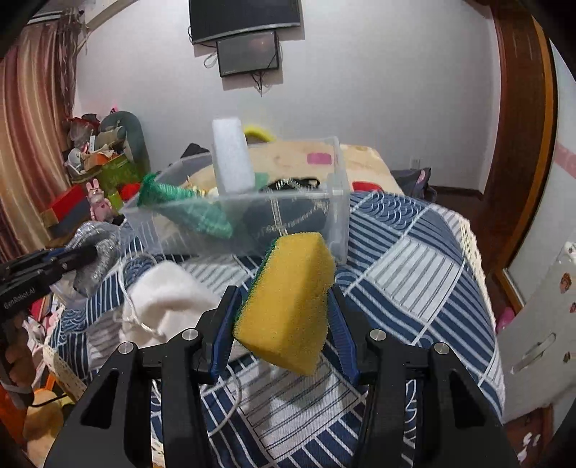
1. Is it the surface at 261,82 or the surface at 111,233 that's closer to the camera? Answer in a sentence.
The surface at 111,233 is closer to the camera.
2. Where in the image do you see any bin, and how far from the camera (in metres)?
338,201, 0.162m
